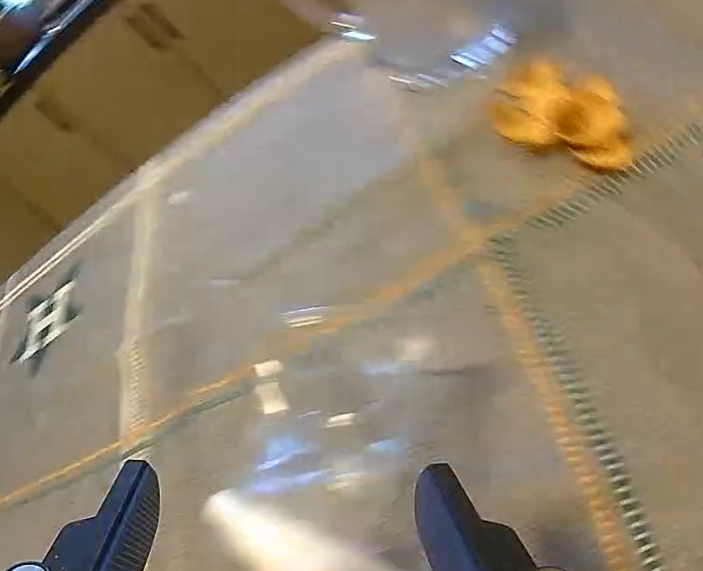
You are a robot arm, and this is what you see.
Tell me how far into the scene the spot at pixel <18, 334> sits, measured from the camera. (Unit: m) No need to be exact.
0.43
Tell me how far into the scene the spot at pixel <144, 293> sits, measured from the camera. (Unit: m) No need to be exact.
0.34
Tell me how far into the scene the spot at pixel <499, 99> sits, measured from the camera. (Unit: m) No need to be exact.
0.27
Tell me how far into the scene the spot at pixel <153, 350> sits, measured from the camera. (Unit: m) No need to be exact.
0.30
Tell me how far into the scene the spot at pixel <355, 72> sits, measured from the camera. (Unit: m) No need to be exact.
0.36
